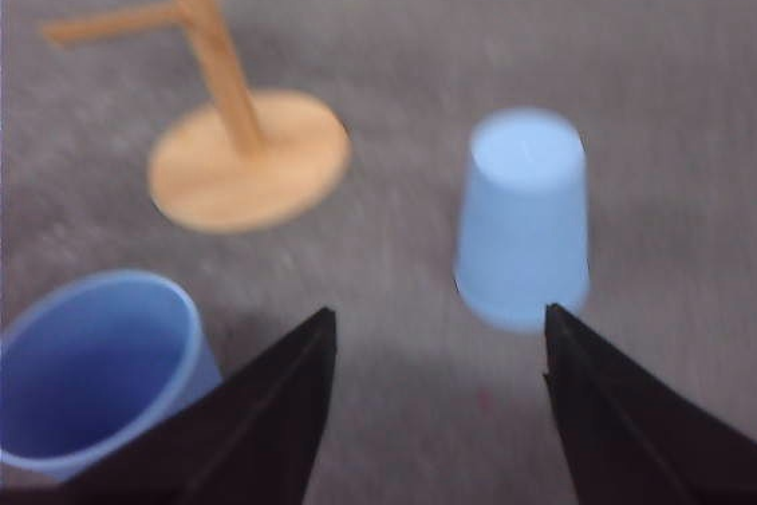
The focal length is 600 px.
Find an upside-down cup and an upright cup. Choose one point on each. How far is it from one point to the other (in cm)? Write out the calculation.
Upside-down cup: at (523, 216), depth: about 30.2 cm
Upright cup: at (94, 365), depth: about 28.0 cm
Difference in the image plane: about 21.1 cm
Depth difference = 30.2 - 28.0 = 2.2 cm
Distance = sqrt(difference in the image plane^2 + depth difference^2) = sqrt(21.1^2 + 2.2^2) = 21.2 cm
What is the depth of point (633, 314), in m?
0.356
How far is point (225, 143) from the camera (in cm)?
47.3
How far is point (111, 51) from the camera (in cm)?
60.9
